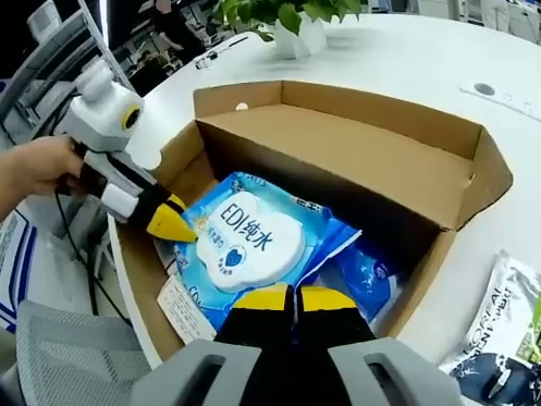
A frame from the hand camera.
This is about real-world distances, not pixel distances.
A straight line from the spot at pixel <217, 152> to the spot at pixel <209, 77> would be 63 cm long.
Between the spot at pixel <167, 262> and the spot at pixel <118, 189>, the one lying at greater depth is the spot at pixel <167, 262>.
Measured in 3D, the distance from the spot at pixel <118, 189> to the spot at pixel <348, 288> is 20 cm.
